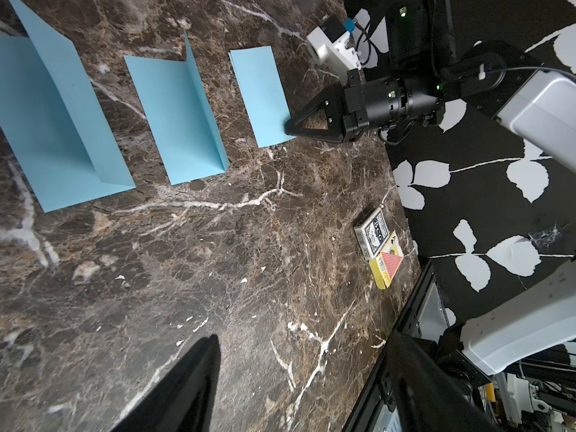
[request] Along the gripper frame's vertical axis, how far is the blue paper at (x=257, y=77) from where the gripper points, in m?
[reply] up by 0.090
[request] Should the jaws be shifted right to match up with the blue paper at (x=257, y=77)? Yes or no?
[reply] No.
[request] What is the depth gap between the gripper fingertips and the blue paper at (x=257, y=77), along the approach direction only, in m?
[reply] 0.306
